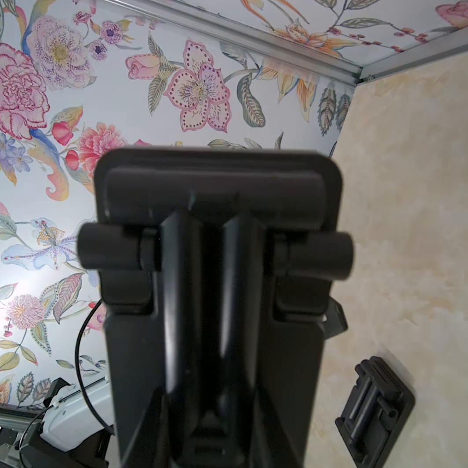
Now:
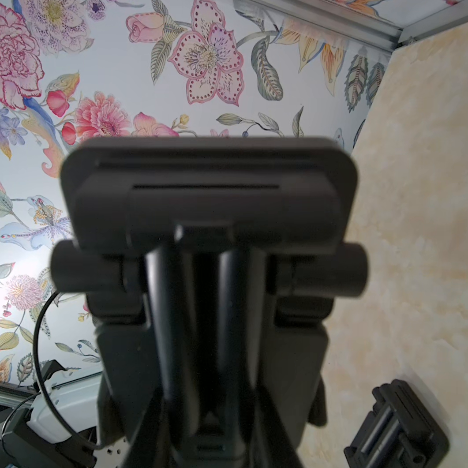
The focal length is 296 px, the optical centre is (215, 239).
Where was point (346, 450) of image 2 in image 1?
[337, 421]
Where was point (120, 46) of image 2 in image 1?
[120, 82]
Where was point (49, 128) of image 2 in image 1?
[53, 156]
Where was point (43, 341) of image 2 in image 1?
[43, 359]
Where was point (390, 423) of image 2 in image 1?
[370, 390]
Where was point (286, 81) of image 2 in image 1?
[268, 111]
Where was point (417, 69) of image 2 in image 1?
[376, 103]
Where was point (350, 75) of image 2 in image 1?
[321, 104]
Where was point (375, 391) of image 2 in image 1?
[357, 367]
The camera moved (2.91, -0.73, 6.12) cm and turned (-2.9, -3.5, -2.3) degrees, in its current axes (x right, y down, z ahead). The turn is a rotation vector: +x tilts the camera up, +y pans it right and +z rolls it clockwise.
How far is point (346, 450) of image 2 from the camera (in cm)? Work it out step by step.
Same point in image 1: (337, 421)
Lens distortion: small, but non-square pixels can throw off triangulation
Depth by eye ≈ 32.3 cm
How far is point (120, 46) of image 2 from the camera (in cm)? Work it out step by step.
Same point in image 1: (120, 82)
Lens distortion: small, but non-square pixels can throw off triangulation
Depth by eye ≈ 55.7 cm
